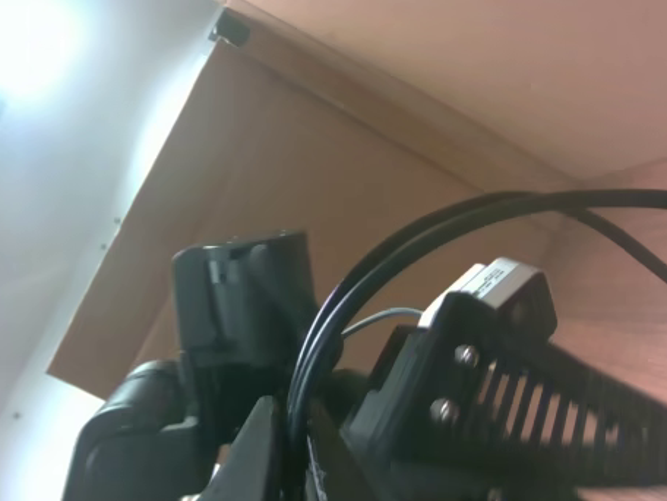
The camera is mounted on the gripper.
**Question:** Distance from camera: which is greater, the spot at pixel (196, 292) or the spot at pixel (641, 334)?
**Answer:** the spot at pixel (641, 334)

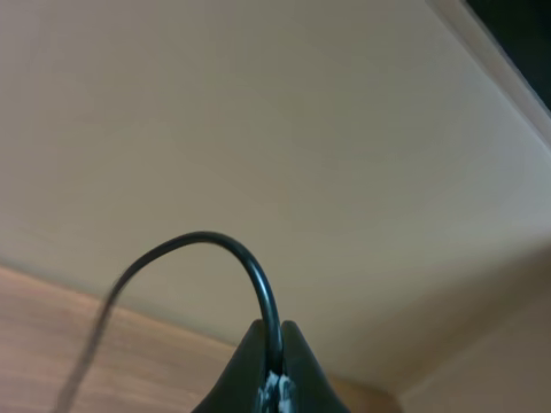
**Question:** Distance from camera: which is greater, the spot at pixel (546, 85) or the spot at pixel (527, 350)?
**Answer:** the spot at pixel (546, 85)

